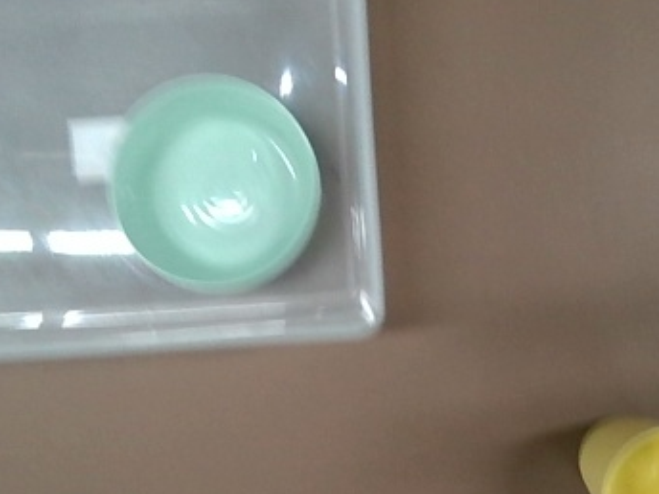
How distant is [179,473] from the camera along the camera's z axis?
0.481 metres

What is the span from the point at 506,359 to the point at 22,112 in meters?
0.342

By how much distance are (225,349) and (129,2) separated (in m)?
0.223

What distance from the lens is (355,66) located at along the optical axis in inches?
15.22

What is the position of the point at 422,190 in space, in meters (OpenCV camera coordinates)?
(0.060, -0.035, 0.477)

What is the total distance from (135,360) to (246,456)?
9.4cm

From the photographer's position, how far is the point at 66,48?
0.489 m

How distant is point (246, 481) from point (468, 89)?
0.290 m

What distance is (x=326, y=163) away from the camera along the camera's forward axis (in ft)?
1.576

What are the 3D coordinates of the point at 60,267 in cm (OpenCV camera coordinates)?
(-16.9, 1.4, 48.7)

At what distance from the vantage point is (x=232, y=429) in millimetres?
480

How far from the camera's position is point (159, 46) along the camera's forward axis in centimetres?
48.7

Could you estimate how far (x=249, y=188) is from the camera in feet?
1.565

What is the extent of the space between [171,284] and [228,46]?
15.3 cm

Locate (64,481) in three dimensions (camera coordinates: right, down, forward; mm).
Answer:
(-172, 153, 484)

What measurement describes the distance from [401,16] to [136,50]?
0.544 ft

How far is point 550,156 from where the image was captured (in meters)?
0.472

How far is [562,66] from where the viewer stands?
0.473m
